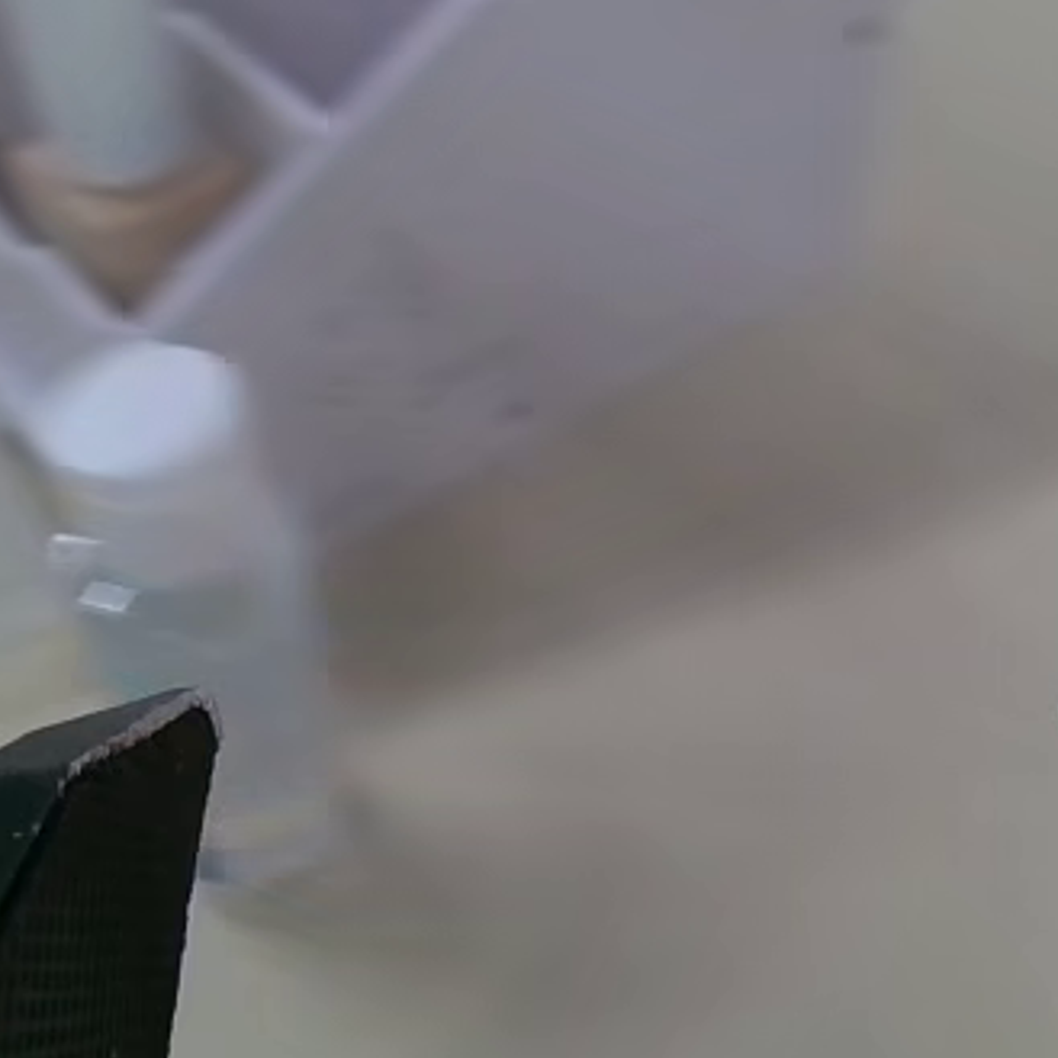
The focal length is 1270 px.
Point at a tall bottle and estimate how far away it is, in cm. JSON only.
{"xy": [188, 557], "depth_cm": 14.5}
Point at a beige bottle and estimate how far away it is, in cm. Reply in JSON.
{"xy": [123, 184], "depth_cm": 20.8}
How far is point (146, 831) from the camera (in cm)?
8.4
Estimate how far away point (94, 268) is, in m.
0.214
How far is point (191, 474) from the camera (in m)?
0.139
